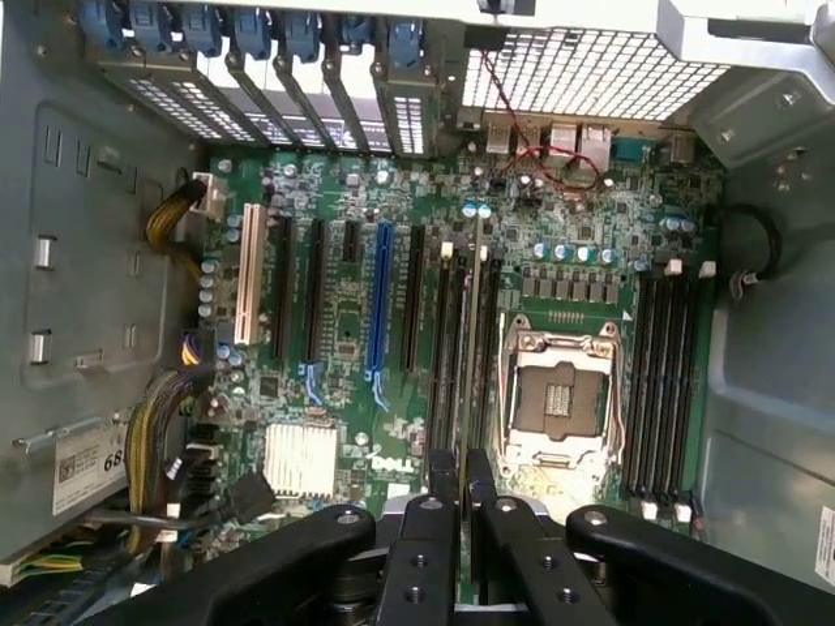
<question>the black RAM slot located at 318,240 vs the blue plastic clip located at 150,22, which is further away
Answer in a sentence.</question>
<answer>The farther one is the black RAM slot.</answer>
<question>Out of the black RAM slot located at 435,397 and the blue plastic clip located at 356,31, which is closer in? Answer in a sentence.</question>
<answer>The nearer one is the blue plastic clip.</answer>
